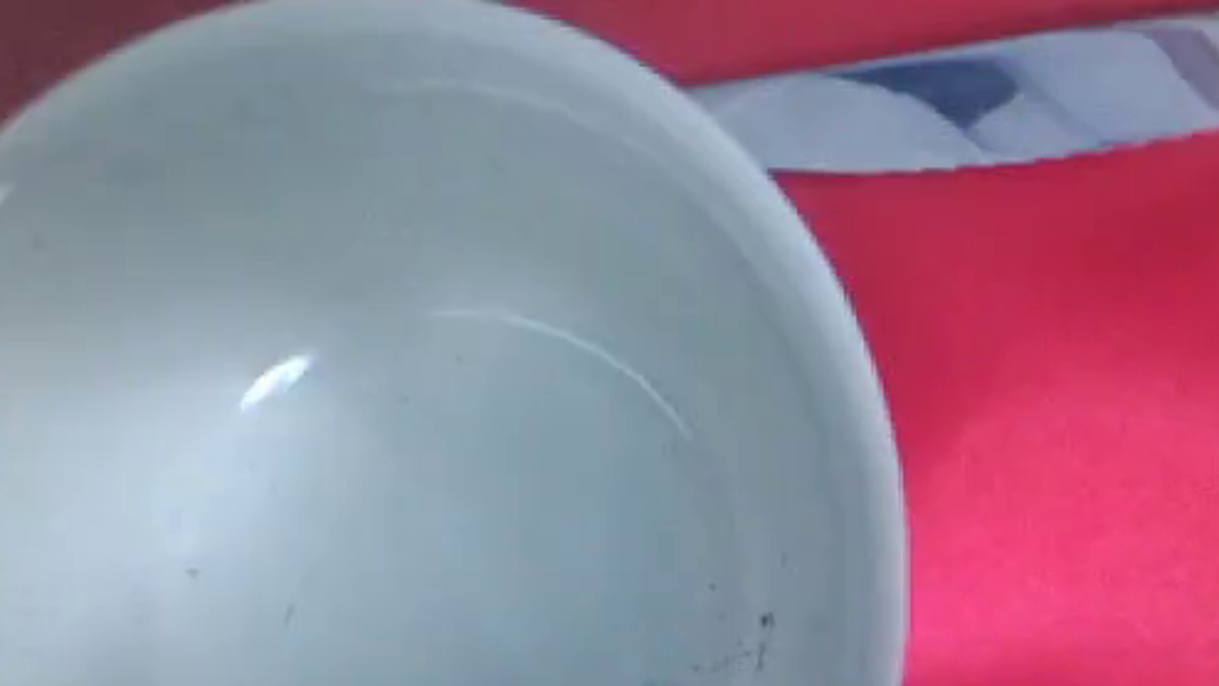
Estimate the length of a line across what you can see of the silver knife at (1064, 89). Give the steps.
Real size: about 1.7 cm
Opposite edges: (1055, 30), (1074, 154)
Apparent size = sqrt((1074 - 1055)^2 + (154 - 30)^2) = 125 px
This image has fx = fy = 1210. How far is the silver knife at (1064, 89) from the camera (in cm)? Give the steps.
Depth = focal length * real size / apparent size = 1210 * 1.7 / 125 = 16.5 cm
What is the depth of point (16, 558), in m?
0.156
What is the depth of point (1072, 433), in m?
0.159
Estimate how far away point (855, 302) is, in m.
0.167
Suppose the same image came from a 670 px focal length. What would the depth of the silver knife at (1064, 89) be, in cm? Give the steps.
Depth = focal length * real size / apparent size = 670 * 1.7 / 125 = 9.1 cm
